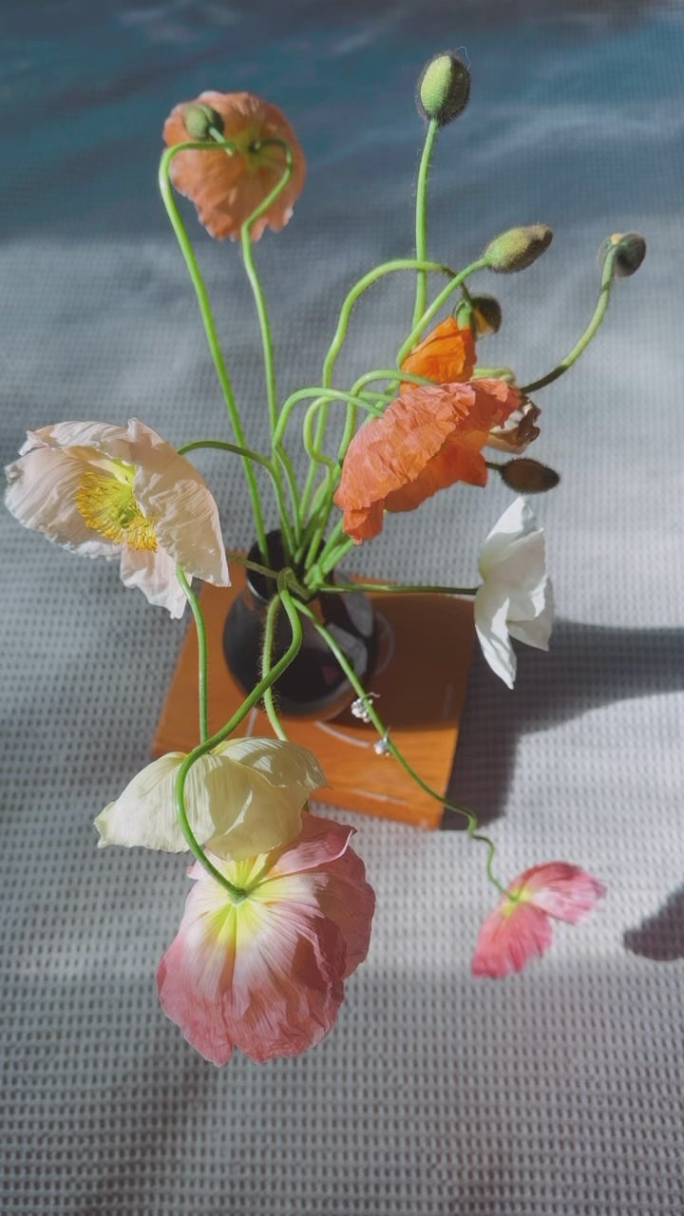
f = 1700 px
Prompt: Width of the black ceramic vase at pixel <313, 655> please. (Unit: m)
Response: 0.072 m

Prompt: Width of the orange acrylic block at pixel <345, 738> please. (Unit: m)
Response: 0.155 m

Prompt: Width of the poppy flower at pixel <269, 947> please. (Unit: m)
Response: 0.092 m

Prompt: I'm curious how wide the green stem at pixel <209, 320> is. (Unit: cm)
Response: 0.4 cm

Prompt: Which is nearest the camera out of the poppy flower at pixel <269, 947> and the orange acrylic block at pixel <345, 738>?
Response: The poppy flower

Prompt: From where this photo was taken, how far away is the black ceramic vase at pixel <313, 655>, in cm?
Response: 79.6 cm

